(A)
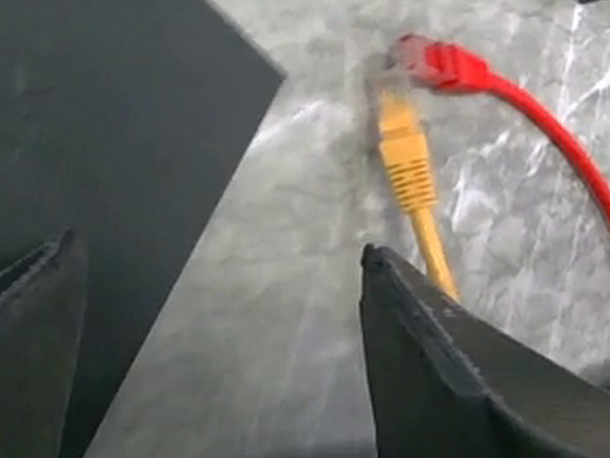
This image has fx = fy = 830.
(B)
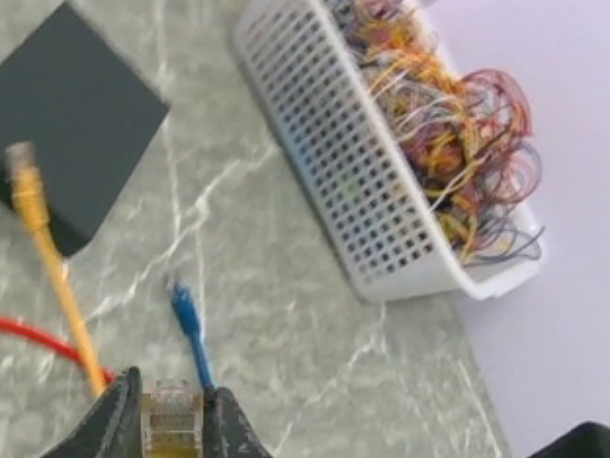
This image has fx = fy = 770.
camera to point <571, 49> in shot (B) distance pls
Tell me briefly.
I'd estimate 32.8 inches.
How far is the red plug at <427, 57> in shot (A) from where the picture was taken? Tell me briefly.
I'd say 10.3 inches.
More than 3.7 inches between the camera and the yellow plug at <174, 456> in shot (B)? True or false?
True
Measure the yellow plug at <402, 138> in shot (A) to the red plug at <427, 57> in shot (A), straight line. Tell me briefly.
It's about 1.3 inches.
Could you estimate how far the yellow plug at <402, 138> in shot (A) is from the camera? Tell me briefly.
9.7 inches, roughly.
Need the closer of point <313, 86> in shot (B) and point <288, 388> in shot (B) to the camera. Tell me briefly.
Looks like point <288, 388> in shot (B).
